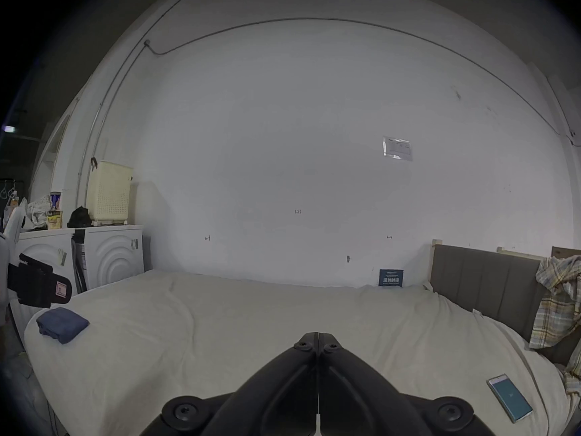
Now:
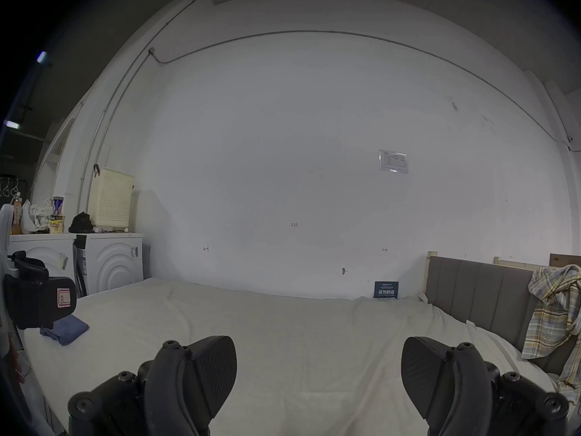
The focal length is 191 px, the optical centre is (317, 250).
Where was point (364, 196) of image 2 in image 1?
[369, 183]
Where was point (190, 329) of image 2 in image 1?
[193, 321]
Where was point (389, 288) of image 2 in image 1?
[394, 276]
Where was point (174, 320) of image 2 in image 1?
[176, 312]
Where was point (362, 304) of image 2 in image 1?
[367, 293]
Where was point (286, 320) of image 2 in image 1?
[292, 309]
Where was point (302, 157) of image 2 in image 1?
[305, 143]
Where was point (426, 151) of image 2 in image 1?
[431, 139]
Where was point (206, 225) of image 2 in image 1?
[207, 214]
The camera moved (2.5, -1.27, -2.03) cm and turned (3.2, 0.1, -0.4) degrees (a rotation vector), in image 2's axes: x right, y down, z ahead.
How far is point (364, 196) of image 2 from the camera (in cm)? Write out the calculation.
Same point in image 1: (369, 183)
Lens distortion: small
Corrected for the turn = (369, 183) rotated by (-3.2, -0.1, 0.4) degrees = (368, 195)
Disparity in x = 368 − 364 = 4 px, too small to triangulate
Depth ≈ 122.2 cm
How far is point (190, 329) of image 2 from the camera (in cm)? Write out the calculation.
Same point in image 1: (193, 321)
Lens distortion: too large to triangulate
Depth ≈ 56.0 cm
